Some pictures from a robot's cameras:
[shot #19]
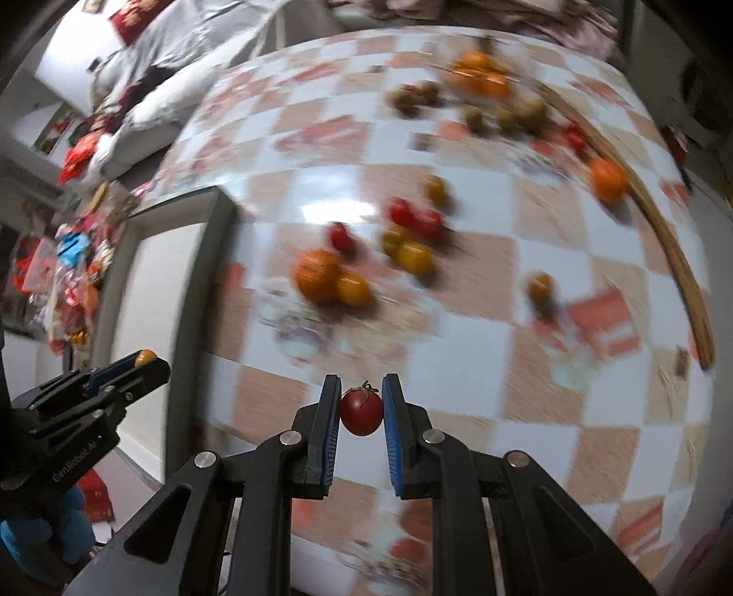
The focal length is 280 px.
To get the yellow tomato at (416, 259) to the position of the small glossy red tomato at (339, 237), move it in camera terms 5 cm left, 2 cm up and 2 cm forward.
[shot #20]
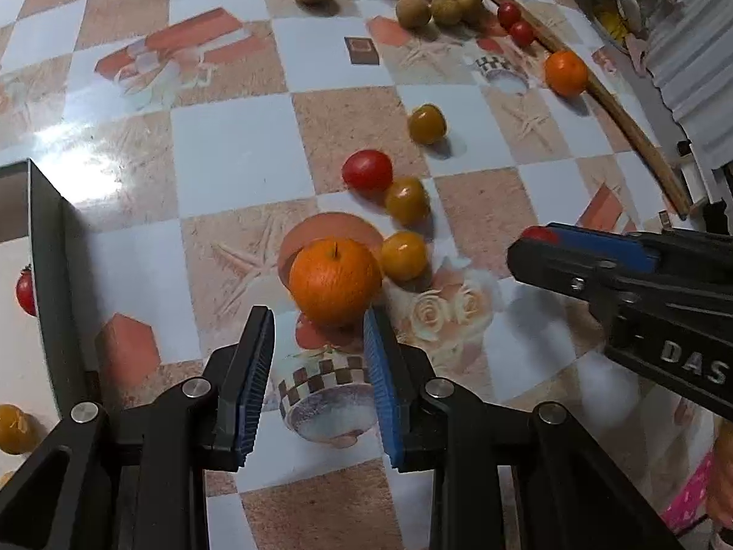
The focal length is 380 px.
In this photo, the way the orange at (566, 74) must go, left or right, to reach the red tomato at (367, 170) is left.
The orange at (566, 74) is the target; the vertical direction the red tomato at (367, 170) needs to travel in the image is up.
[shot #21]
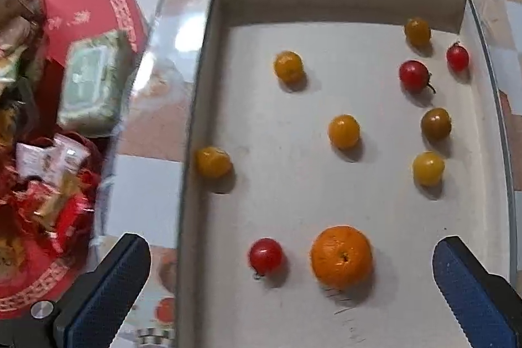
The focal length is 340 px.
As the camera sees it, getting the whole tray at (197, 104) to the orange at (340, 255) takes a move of 9 cm right, 9 cm down and 4 cm back.
